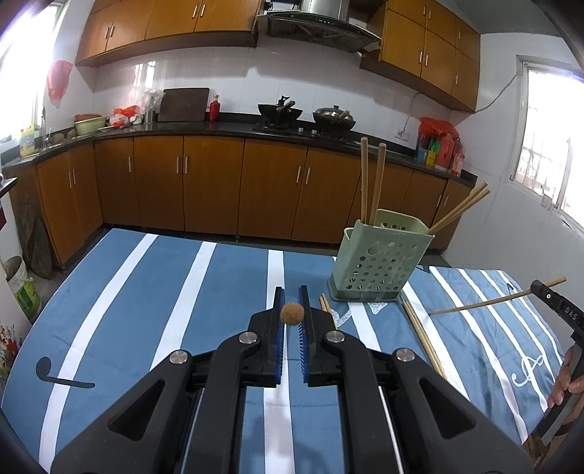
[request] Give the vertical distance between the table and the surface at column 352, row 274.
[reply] 2.2 inches
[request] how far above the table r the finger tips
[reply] 6.3 inches
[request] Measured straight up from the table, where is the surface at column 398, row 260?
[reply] 3.6 inches
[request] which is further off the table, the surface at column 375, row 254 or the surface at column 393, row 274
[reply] The surface at column 375, row 254
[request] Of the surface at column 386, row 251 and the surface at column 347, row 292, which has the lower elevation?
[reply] The surface at column 347, row 292
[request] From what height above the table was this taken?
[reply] 10.0 inches
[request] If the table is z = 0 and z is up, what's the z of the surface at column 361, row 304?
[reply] 0.0 inches
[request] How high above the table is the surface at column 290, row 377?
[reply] 0.0 inches
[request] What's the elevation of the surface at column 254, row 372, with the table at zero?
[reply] 7.1 inches
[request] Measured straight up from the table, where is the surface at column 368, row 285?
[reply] 1.4 inches
